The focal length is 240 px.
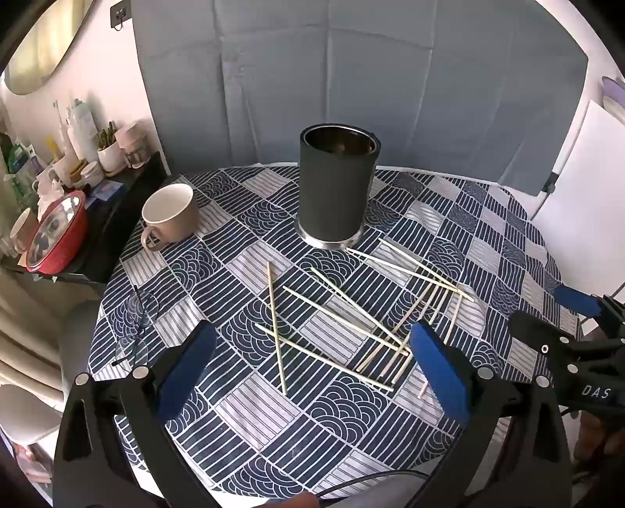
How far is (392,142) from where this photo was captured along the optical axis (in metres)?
0.477

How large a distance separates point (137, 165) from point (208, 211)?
0.234 m

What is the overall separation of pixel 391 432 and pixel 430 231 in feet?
1.153

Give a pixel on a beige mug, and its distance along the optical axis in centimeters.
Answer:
[172, 217], 32.0 centimeters

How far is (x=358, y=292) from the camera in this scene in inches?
13.17

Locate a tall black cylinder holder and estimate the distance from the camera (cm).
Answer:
(336, 188), 29.7 cm

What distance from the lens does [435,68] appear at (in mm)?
323

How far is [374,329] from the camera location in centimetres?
30.0

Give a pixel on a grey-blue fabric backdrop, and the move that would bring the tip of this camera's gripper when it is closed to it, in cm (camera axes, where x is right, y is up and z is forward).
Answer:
(352, 78), offset (7.6, 36.8, 23.2)

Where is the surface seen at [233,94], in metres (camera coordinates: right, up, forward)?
(-0.155, 0.317, 0.380)

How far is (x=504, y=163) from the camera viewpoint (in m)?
0.488

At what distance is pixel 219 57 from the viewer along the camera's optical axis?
1.023 feet

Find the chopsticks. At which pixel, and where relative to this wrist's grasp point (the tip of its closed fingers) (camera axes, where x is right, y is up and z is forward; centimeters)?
(340, 321), offset (3.7, -5.1, 17.1)

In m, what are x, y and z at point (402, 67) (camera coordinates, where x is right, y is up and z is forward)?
(0.175, 0.360, 0.334)

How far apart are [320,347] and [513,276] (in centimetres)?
40.7

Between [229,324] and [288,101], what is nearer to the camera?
[229,324]

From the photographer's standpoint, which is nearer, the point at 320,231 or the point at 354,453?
the point at 354,453

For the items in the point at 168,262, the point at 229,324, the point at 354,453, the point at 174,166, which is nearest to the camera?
the point at 354,453

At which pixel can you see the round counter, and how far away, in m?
[508, 235], 0.432 m

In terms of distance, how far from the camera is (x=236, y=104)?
398 mm

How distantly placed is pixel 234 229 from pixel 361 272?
222 millimetres

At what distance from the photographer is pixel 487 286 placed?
1.129 feet
